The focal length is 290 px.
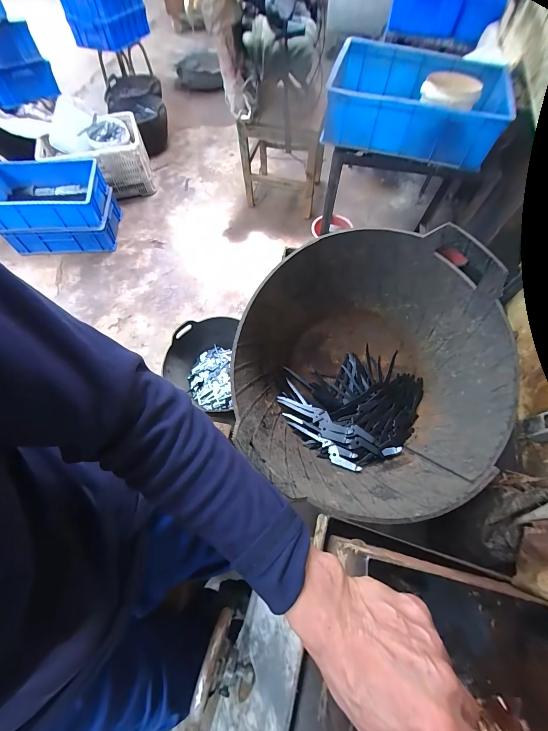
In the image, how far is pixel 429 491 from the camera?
408 mm

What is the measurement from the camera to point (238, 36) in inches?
43.96

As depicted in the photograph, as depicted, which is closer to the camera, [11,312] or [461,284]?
[11,312]

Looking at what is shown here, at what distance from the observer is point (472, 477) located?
384 mm

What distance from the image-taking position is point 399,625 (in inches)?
8.55

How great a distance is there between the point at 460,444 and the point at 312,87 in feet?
6.239

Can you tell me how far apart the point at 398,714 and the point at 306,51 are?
1.825m

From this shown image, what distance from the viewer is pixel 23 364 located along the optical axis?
15.4 centimetres

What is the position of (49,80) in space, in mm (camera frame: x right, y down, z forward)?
(-1373, -1743, 1775)

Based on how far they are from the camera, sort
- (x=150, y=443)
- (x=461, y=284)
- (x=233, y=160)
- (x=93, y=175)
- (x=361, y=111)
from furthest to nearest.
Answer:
1. (x=233, y=160)
2. (x=93, y=175)
3. (x=361, y=111)
4. (x=461, y=284)
5. (x=150, y=443)

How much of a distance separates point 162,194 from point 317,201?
1.074 meters

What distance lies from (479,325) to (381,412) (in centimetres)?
21.8

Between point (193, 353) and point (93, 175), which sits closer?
point (193, 353)

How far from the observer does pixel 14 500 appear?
0.570 ft

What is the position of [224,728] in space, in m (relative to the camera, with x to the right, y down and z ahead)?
(-0.065, 0.473, 0.378)

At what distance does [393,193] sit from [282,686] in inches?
90.90

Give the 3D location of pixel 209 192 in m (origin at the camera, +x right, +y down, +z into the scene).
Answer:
(-0.451, -1.206, 2.023)

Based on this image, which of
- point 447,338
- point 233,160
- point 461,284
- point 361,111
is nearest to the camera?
point 461,284

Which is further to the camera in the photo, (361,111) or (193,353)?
(193,353)

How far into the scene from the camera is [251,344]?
0.489 metres

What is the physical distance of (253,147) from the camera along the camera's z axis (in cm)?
173.8

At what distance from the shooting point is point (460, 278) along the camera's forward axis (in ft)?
1.486

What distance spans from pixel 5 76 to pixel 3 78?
0.016m
